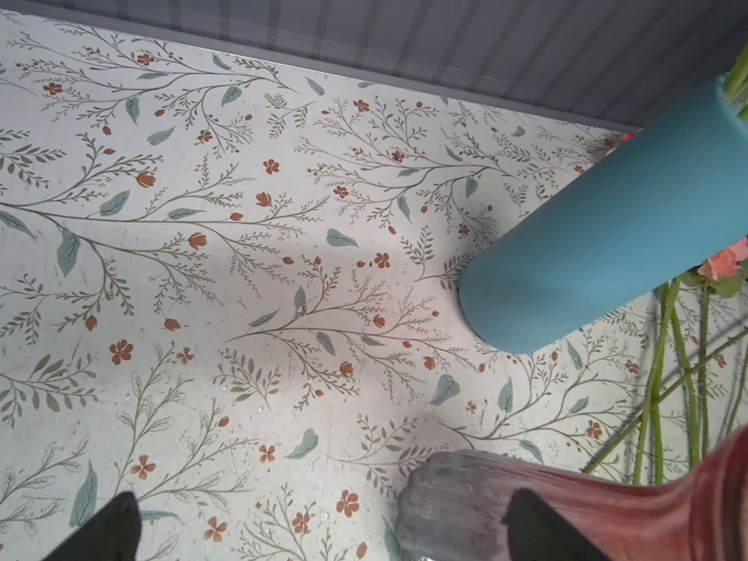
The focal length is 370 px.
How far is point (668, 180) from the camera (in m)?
0.20
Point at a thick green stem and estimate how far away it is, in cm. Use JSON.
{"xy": [676, 326], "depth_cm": 41.5}
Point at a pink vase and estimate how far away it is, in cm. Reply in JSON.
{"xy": [736, 541], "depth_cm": 9.2}
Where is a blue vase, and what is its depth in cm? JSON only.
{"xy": [709, 174], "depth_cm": 18.5}
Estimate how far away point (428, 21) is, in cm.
44.2
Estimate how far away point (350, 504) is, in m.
0.27
